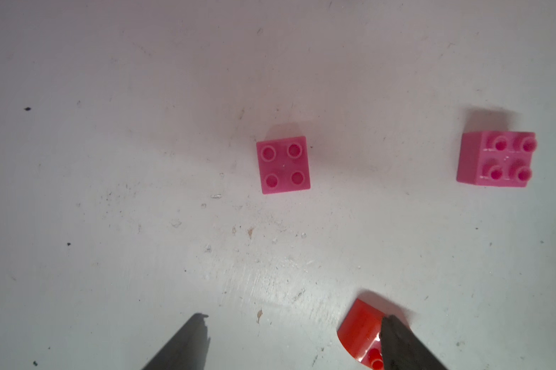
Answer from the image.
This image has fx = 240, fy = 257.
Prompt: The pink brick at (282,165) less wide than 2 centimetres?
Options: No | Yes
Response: No

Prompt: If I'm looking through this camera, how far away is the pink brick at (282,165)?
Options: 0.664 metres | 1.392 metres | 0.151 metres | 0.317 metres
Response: 0.151 metres

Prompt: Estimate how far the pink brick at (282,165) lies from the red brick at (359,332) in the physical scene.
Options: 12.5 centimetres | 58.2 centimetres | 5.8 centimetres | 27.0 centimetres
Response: 12.5 centimetres

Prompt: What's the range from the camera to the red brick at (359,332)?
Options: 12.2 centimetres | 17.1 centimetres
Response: 17.1 centimetres

